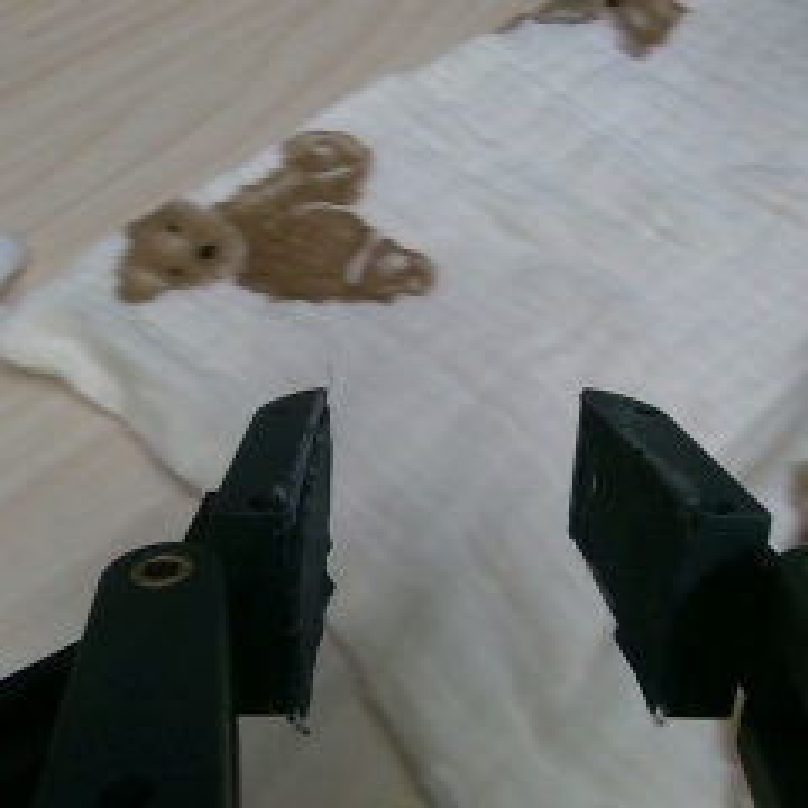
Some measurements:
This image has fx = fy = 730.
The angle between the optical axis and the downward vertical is 29 degrees.
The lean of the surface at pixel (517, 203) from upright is 90 degrees.
